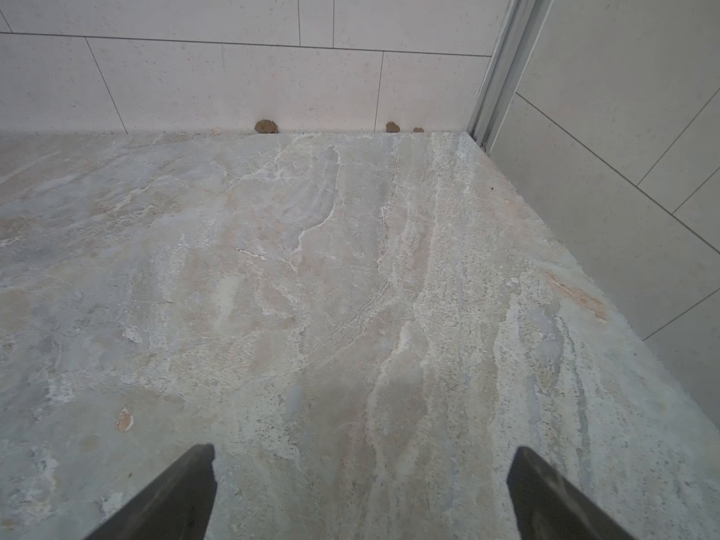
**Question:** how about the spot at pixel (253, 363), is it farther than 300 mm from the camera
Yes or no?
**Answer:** No

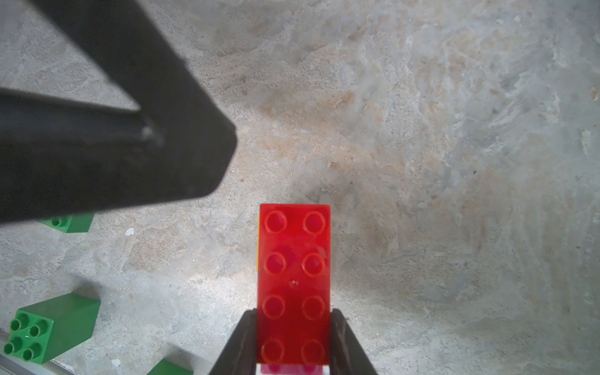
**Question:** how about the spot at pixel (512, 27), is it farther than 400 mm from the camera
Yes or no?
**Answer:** No

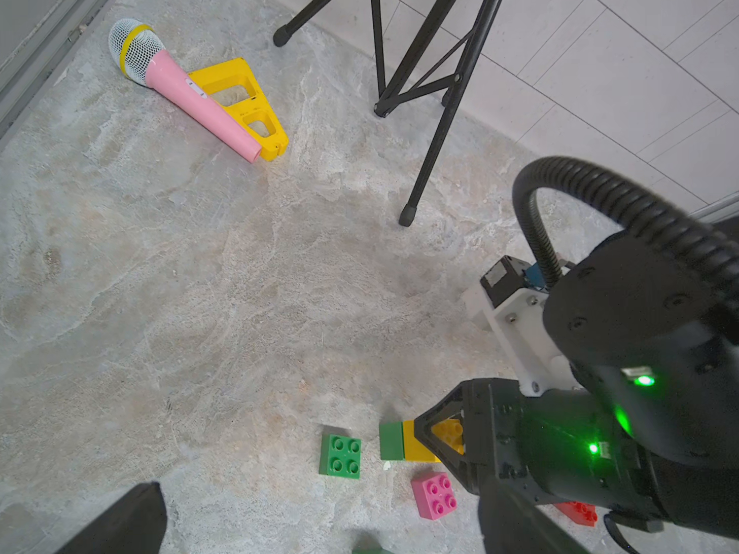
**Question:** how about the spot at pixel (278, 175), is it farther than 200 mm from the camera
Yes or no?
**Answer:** Yes

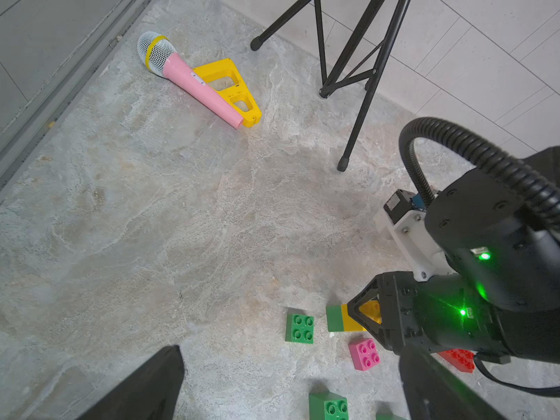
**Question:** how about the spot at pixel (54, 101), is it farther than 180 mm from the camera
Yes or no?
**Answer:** Yes

